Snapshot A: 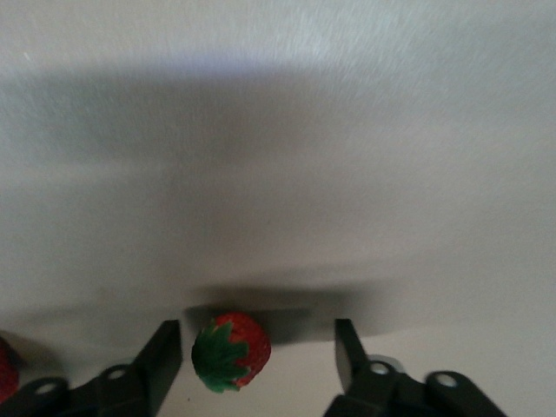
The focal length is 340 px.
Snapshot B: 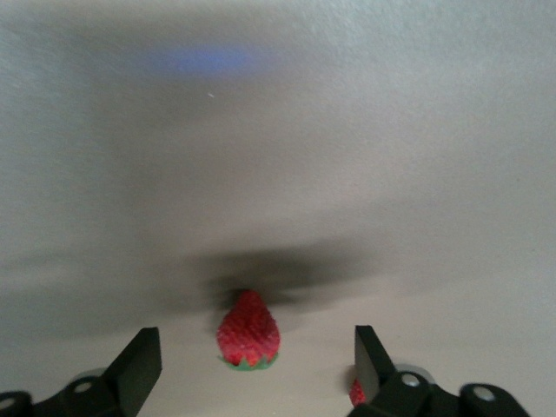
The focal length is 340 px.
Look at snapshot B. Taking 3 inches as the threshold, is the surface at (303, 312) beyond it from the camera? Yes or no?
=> yes
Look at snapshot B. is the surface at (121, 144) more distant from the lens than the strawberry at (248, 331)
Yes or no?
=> no
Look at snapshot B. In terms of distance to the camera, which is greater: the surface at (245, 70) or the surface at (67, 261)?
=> the surface at (67, 261)
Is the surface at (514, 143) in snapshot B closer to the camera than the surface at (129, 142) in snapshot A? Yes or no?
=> no
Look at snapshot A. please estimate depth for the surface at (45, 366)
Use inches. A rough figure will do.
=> approximately 6 inches
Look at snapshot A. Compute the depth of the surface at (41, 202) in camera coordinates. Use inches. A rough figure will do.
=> approximately 5 inches
